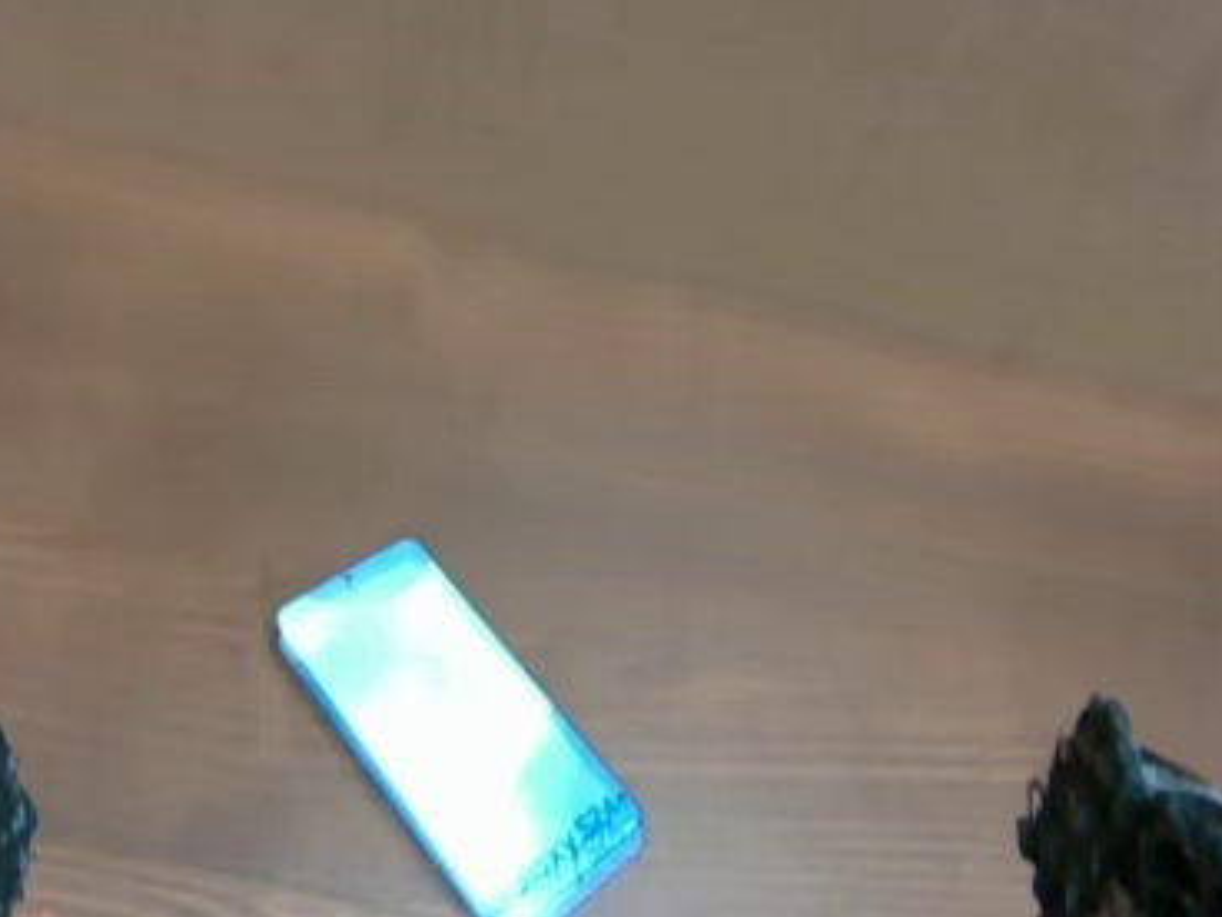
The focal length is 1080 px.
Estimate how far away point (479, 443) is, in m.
0.537
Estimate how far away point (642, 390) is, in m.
0.585
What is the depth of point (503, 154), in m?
0.599
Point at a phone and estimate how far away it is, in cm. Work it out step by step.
Position in the image: (523, 815)
Opposite edges: (346, 573), (583, 897)
Size in the image = sqrt((583 - 346)**2 + (897 - 573)**2) = 401 px
Real size ~ 16.0 cm
Depth = focal length * real size / size in the image = 1080 * 16.0 / 401 = 43.1 cm
